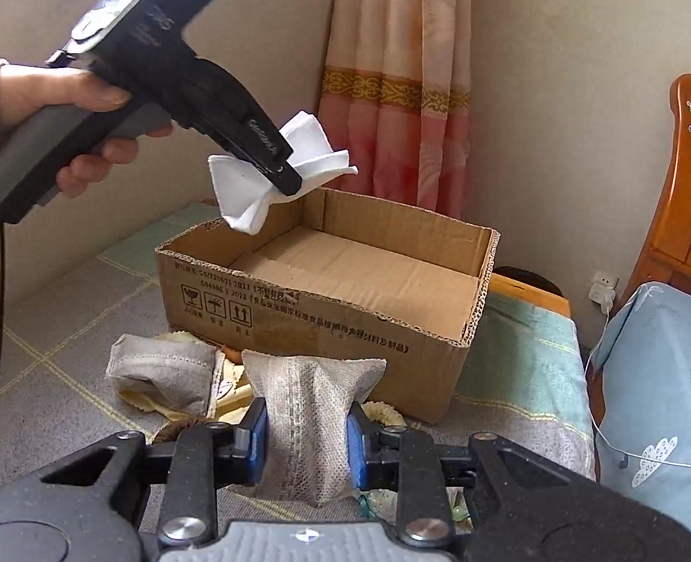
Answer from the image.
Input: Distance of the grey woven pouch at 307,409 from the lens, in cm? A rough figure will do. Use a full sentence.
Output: In this image, the depth of the grey woven pouch at 307,409 is roughly 14cm.
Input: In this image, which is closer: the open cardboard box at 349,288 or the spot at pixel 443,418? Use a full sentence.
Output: The open cardboard box at 349,288 and the spot at pixel 443,418 differ in depth, and the closer of them is the spot at pixel 443,418.
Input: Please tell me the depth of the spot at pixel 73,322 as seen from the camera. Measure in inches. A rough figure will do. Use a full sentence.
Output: Relative to the camera, the spot at pixel 73,322 sits at a depth of 13in.
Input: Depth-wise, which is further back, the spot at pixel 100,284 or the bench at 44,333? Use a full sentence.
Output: Comparing the spot at pixel 100,284 with the bench at 44,333, the object at greater depth is the spot at pixel 100,284.
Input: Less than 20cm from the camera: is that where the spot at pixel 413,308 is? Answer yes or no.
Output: no
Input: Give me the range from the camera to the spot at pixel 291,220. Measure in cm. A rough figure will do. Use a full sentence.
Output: The spot at pixel 291,220 appears at a camera distance of 53cm.
